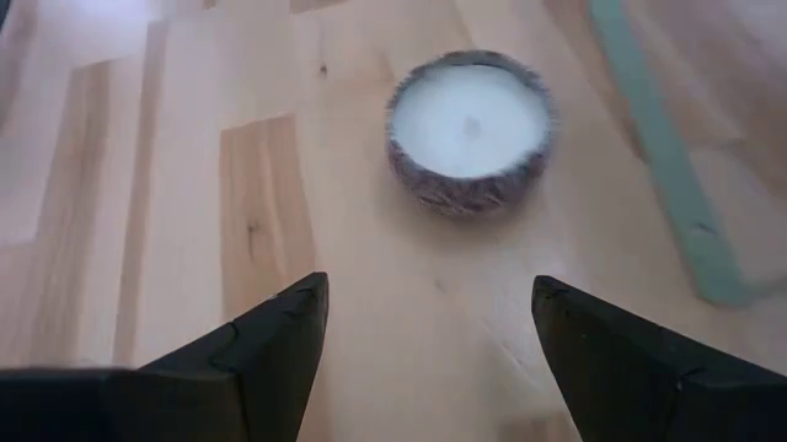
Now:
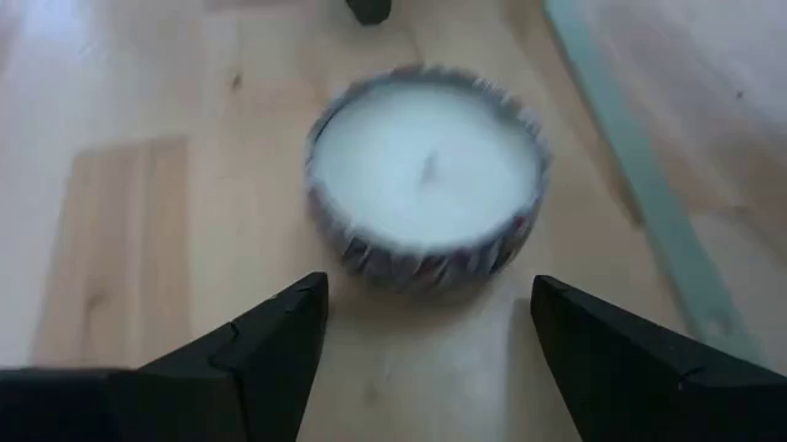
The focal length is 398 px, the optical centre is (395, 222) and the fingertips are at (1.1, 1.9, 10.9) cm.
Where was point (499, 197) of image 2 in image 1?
[521, 140]
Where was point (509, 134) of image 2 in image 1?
[529, 96]
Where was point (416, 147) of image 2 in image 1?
[462, 112]
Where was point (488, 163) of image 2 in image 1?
[515, 118]
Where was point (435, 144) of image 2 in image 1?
[476, 108]
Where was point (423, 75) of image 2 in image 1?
[469, 57]
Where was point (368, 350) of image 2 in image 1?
[434, 256]
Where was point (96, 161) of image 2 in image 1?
[234, 137]
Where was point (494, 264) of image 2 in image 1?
[519, 190]
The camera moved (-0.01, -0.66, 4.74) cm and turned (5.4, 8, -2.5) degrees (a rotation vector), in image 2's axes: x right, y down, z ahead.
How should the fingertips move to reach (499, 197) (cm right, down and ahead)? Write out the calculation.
In image 1: (521, 140)
Lens distortion: small
Without the rotation = (521, 140) rotated by (-5.4, -8, 2.5) degrees = (463, 185)
Shift in x = 463 - 499 = -36 px
Pixels from centre = 463 - 395 = 68 px
Depth = (focal length * move right - pixels from centre * move ahead) / shift = (398 * (-0.01) - 68 * 4.74) / (-36) = (-3.98 - 322.32) / (-36) = -326.3 / (-36) = 9.1 cm
Right of the camera = (x - centre x) * depth / focal length = (499 - 395) * 9.1 / 398 = 2.4 cm
Down from the camera = (y - centre y) * depth / focal length = (197 - 222) * 9.1 / 398 = -0.6 cm
Offset = (right, down, depth) - fingertips = (2.4, -0.6, 9.1) - (1.1, 1.9, 10.9) = (1.3, -2.5, -1.8) cm
Would closing now pinch that exact spot? no
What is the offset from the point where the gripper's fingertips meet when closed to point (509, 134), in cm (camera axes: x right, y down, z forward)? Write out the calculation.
In image 1: (529, 96)
Lens distortion: small
Without the rotation = (529, 96) rotated by (-5.4, -8, 2.5) degrees = (471, 144)
Shift in x = 471 - 509 = -38 px
Pixels from centre = 471 - 395 = 76 px
Depth = (focal length * move right - pixels from centre * move ahead) / shift = (398 * (-0.01) - 76 * 4.74) / (-38) = (-3.98 - 360.24) / (-38) = -364.22 / (-38) = 9.6 cm
Right of the camera = (x - centre x) * depth / focal length = (509 - 395) * 9.6 / 398 = 2.7 cm
Down from the camera = (y - centre y) * depth / focal length = (134 - 222) * 9.6 / 398 = -2.1 cm
Offset = (right, down, depth) - fingertips = (2.7, -2.1, 9.6) - (1.1, 1.9, 10.9) = (1.6, -4.0, -1.3) cm
Would closing now pinch that exact spot? no
